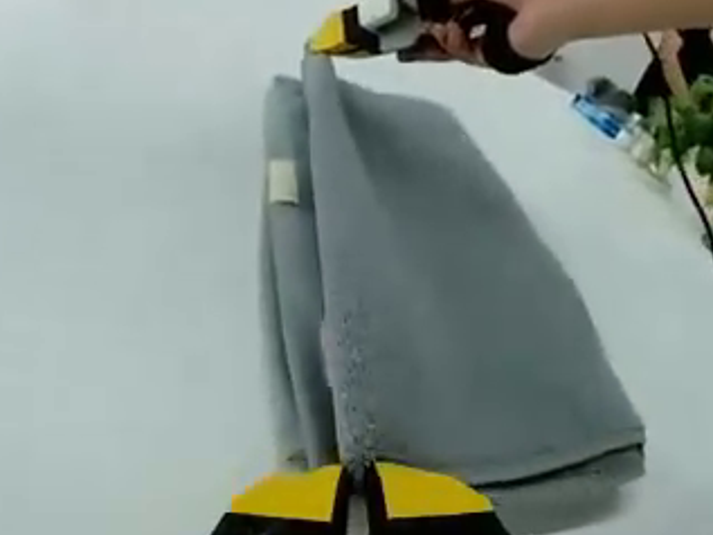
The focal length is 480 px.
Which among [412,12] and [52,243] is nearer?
[52,243]

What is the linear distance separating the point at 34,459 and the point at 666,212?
0.86m

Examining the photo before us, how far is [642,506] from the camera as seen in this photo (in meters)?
0.19

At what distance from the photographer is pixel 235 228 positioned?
0.761ft

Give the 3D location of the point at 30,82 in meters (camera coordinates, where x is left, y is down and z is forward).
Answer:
(0.225, -0.124, 0.253)

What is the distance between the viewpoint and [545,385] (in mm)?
216

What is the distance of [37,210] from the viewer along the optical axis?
0.18 m

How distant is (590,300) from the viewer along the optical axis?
32.5 centimetres

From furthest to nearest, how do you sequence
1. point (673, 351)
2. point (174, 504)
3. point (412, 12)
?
point (673, 351)
point (412, 12)
point (174, 504)

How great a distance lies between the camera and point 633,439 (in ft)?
0.66

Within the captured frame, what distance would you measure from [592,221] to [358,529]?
0.43 meters

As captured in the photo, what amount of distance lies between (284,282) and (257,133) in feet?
0.49

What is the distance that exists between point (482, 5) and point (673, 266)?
41.0 centimetres

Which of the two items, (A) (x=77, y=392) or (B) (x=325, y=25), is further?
(B) (x=325, y=25)

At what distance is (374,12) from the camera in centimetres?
29.2

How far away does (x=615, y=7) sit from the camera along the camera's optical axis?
0.686 ft

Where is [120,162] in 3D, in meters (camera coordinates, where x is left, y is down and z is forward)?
(0.128, -0.055, 0.232)

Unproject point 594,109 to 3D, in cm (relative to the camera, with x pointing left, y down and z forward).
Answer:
(-57.7, -38.4, 101.2)

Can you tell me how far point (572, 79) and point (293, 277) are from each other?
3.31 meters

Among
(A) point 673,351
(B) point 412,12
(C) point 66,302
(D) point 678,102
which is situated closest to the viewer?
(C) point 66,302

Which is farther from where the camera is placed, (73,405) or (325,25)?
(325,25)

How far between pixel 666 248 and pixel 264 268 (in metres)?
0.54

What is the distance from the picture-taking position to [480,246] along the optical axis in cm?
29.6
